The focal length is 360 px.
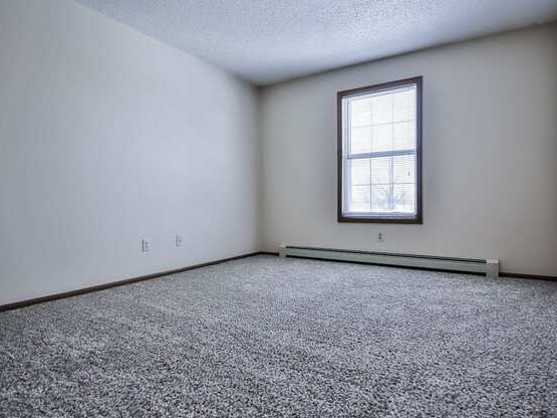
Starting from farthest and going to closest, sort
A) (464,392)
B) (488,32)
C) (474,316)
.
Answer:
(488,32)
(474,316)
(464,392)

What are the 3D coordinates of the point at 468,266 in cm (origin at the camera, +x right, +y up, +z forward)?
(200, -61, 374)

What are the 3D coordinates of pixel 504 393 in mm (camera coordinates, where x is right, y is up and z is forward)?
(866, -706, 1359)

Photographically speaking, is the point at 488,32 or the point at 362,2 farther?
the point at 488,32

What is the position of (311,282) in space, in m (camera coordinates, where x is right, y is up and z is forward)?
(0.32, -0.71, 3.42)

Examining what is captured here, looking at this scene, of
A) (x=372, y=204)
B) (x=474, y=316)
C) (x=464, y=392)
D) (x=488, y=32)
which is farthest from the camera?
(x=372, y=204)

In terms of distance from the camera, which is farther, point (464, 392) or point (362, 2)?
point (362, 2)

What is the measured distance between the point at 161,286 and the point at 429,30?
144 inches

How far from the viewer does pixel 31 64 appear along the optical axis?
2.79m

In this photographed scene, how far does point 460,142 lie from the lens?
12.8 feet

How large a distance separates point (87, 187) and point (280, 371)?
8.16ft

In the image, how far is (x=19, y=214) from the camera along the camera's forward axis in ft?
8.82

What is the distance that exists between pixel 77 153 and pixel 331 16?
8.57ft

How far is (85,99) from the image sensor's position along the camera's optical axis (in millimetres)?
3163

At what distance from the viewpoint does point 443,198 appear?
401 cm

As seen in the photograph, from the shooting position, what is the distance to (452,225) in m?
3.97

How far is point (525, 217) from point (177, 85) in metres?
3.97

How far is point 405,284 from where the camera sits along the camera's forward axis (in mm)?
3306

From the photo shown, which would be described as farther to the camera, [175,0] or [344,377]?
[175,0]

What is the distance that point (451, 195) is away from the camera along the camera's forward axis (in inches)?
156

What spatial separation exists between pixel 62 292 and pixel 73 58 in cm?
199

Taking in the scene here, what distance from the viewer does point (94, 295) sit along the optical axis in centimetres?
300

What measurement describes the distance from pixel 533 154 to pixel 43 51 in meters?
4.54
